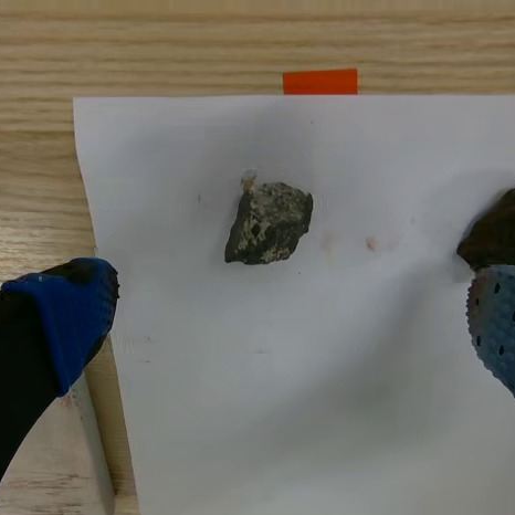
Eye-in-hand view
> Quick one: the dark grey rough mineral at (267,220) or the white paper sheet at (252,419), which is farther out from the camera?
the white paper sheet
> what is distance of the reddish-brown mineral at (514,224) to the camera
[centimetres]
11.9 centimetres
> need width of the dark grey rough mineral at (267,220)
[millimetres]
21 millimetres
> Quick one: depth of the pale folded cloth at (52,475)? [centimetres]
18.0 centimetres
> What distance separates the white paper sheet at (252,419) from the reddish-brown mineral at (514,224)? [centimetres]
11.7 centimetres
